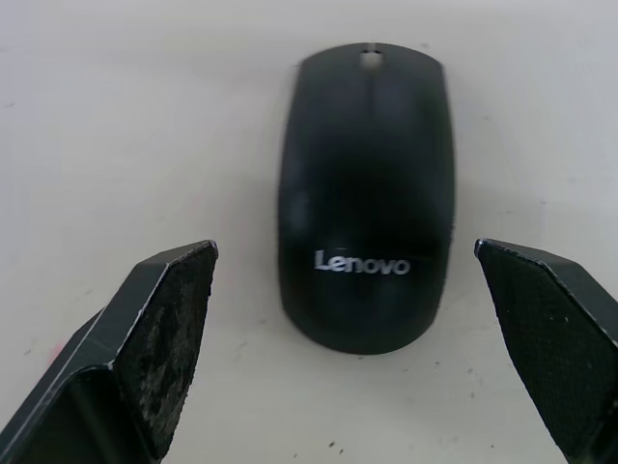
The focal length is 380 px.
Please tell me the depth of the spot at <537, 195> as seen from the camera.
13 centimetres.
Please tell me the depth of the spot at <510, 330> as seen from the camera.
9 centimetres.
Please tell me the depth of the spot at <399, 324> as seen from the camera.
11 centimetres.
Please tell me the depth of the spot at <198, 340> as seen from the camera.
8 centimetres.
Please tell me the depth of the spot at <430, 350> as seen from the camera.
11 centimetres.
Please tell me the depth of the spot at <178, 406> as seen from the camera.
7 centimetres.
